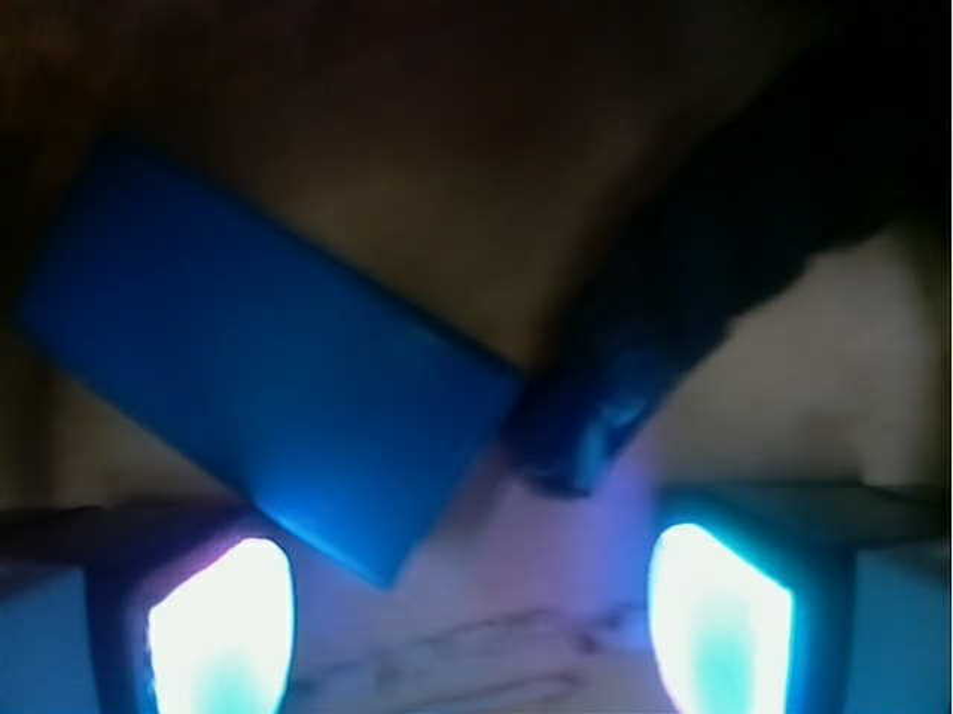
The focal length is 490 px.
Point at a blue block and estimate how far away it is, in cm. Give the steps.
Location: (259, 348)
Edges: (194, 461), (319, 251)
Apparent span = sqrt((319 - 194)^2 + (461 - 251)^2) = 244 px
Physical span ≈ 3.7 cm
Distance = focal length * physical span / apparent span = 490 * 3.7 / 244 = 7.4 cm
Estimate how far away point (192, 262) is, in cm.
7.3
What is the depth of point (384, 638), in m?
0.07
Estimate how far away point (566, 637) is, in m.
0.07
